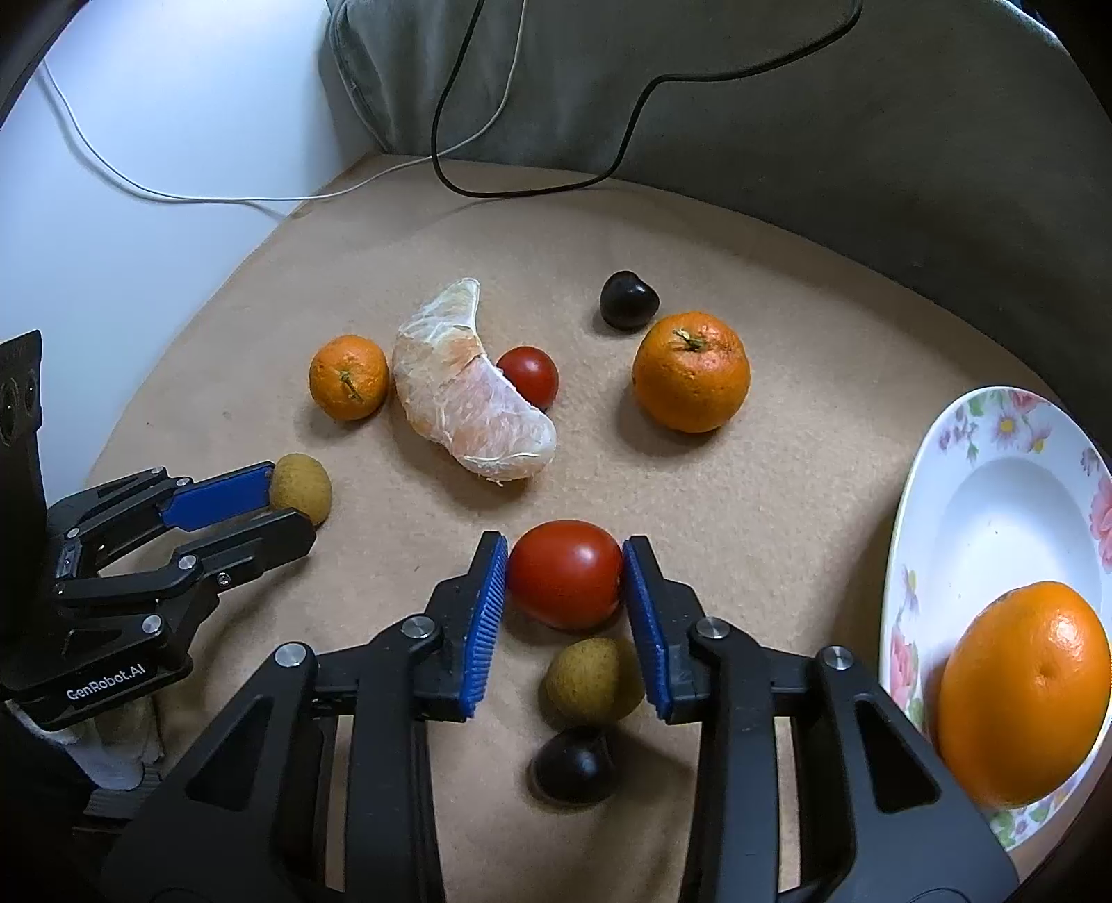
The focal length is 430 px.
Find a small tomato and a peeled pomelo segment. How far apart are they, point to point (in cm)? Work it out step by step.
Small tomato: pixel (530, 376), depth ≈ 14.9 cm
Peeled pomelo segment: pixel (466, 396), depth ≈ 14.2 cm
Gap in the image plane ≈ 2.3 cm
Depth gap = 14.9 − 14.2 = 0.7 cm
Straight-line distance = √(gap in the image plane² + depth gap²) = √(2.3² + 0.7²) = 2.4 cm
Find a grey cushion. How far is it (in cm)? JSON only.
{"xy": [800, 139], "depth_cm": 15.0}
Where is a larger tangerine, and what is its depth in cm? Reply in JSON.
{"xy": [690, 380], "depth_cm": 12.7}
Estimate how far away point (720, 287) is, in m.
0.180
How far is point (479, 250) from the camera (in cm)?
22.1
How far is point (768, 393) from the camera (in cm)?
15.0
